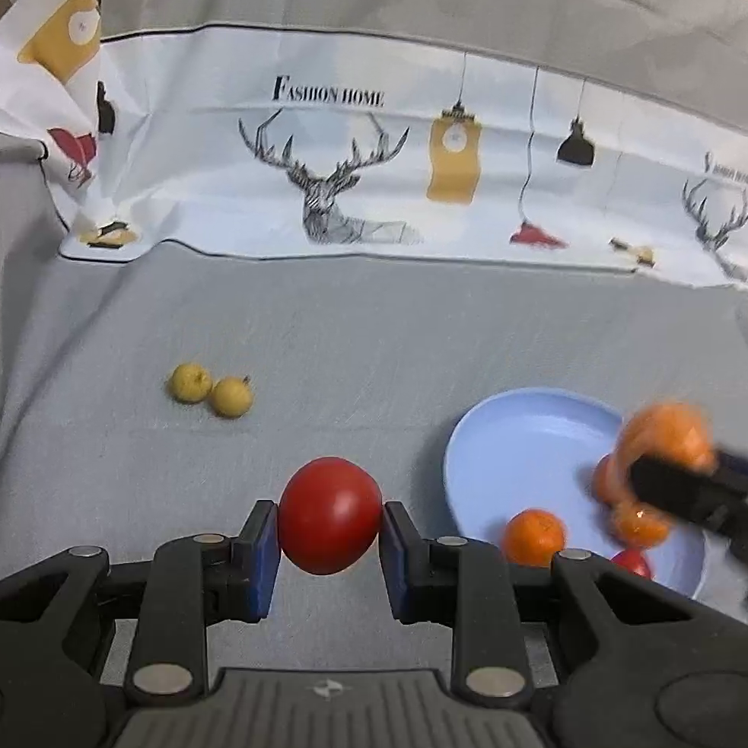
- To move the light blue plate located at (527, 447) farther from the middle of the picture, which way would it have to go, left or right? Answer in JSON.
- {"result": "right"}
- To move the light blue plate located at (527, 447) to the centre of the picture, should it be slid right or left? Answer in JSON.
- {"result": "left"}
